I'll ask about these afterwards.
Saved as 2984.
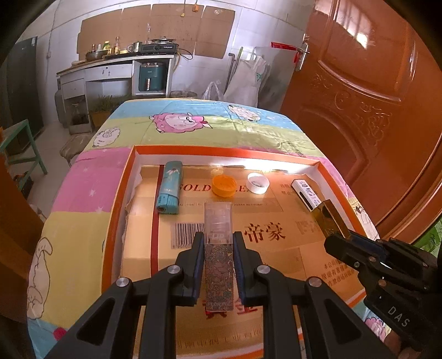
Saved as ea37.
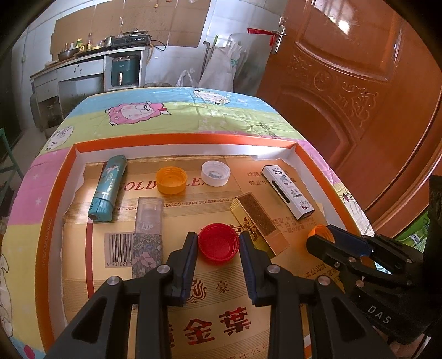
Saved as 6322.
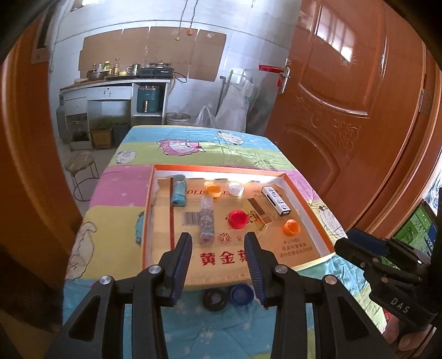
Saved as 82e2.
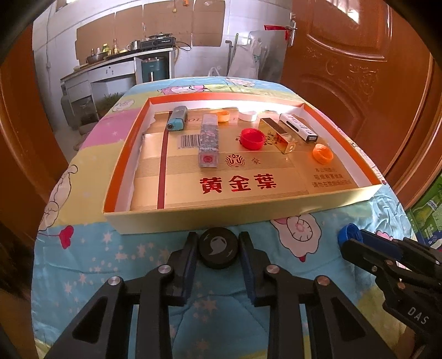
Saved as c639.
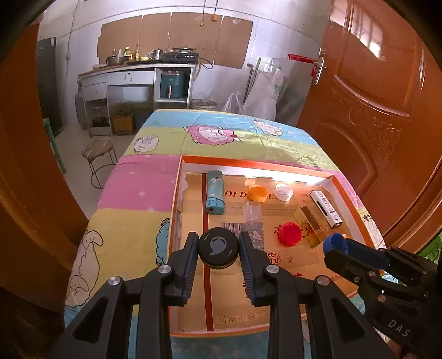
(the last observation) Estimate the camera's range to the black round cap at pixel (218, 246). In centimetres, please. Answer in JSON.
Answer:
{"answer_cm": 11.3}
